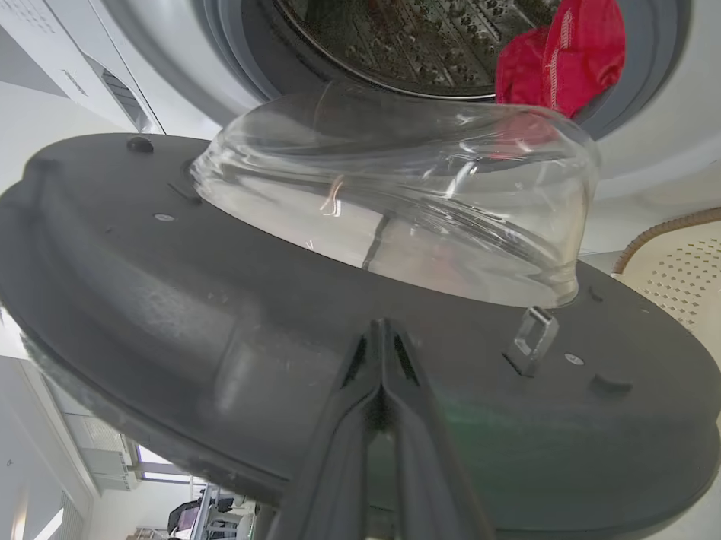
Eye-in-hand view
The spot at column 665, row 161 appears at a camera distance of 33 centimetres.
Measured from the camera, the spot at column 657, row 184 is 36 centimetres away.
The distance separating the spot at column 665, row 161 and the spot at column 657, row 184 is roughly 4 centimetres.
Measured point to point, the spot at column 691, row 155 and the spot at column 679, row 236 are 13 centimetres apart.
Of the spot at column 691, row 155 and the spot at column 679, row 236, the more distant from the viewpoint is the spot at column 679, row 236.
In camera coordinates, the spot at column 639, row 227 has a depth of 46 centimetres.
